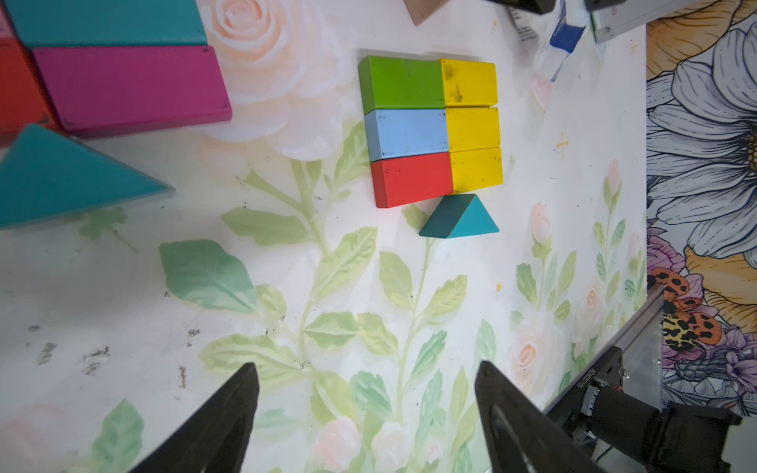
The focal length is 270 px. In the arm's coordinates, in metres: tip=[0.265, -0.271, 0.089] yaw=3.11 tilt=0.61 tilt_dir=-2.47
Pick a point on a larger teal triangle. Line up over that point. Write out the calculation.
Larger teal triangle: pixel (61, 176)
Where the gripper would land: (308, 304)
Offset right in the picture ≈ -0.094 m
Offset up in the picture ≈ 0.068 m
Picture right, in the arm's axes = (cos(yaw), sin(yaw)) = (cos(3.11), sin(3.11)) = (-1.000, 0.032)
Picture up, in the arm's axes = (-sin(yaw), cos(yaw)) = (-0.032, -1.000)
Move = offset right × picture right + offset up × picture up = -0.094 × (-1.000, 0.032) + 0.068 × (-0.032, -1.000) = (0.092, -0.071) m
New position = tip + move = (0.265, -0.271) + (0.092, -0.071) = (0.357, -0.342) m
Length of the move = √(0.092² + (-0.071)²) = 0.116 m
Lined up already (within 0.02 m)? 0.116 ≥ 0.02, so no
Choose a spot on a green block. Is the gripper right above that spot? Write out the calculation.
Green block: pixel (402, 84)
Where the gripper would land: (308, 304)
Offset right in the picture ≈ 0.063 m
Offset up in the picture ≈ 0.133 m
Picture right, in the arm's axes = (cos(yaw), sin(yaw)) = (cos(3.11), sin(3.11)) = (-1.000, 0.032)
Picture up, in the arm's axes = (-sin(yaw), cos(yaw)) = (-0.032, -1.000)
Move = offset right × picture right + offset up × picture up = 0.063 × (-1.000, 0.032) + 0.133 × (-0.032, -1.000) = (-0.067, -0.131) m
New position = tip + move = (0.265, -0.271) + (-0.067, -0.131) = (0.198, -0.402) m
Length of the move = √((-0.067)² + (-0.131)²) = 0.147 m
Lined up (within 0.02 m)? 0.147 ≥ 0.02, so no
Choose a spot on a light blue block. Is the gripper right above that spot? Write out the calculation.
Light blue block: pixel (407, 134)
Where the gripper would land: (308, 304)
Offset right in the picture ≈ 0.067 m
Offset up in the picture ≈ 0.103 m
Picture right, in the arm's axes = (cos(yaw), sin(yaw)) = (cos(3.11), sin(3.11)) = (-1.000, 0.032)
Picture up, in the arm's axes = (-sin(yaw), cos(yaw)) = (-0.032, -1.000)
Move = offset right × picture right + offset up × picture up = 0.067 × (-1.000, 0.032) + 0.103 × (-0.032, -1.000) = (-0.070, -0.101) m
New position = tip + move = (0.265, -0.271) + (-0.070, -0.101) = (0.195, -0.372) m
Length of the move = √((-0.070)² + (-0.101)²) = 0.123 m
Lined up (within 0.02 m)? 0.123 ≥ 0.02, so no
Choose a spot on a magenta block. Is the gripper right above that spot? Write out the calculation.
Magenta block: pixel (130, 86)
Where the gripper would land: (308, 304)
Offset right in the picture ≈ -0.076 m
Offset up in the picture ≈ 0.106 m
Picture right, in the arm's axes = (cos(yaw), sin(yaw)) = (cos(3.11), sin(3.11)) = (-1.000, 0.032)
Picture up, in the arm's axes = (-sin(yaw), cos(yaw)) = (-0.032, -1.000)
Move = offset right × picture right + offset up × picture up = -0.076 × (-1.000, 0.032) + 0.106 × (-0.032, -1.000) = (0.073, -0.108) m
New position = tip + move = (0.265, -0.271) + (0.073, -0.108) = (0.338, -0.379) m
Length of the move = √(0.073² + (-0.108)²) = 0.130 m
Lined up (within 0.02 m)? 0.130 ≥ 0.02, so no
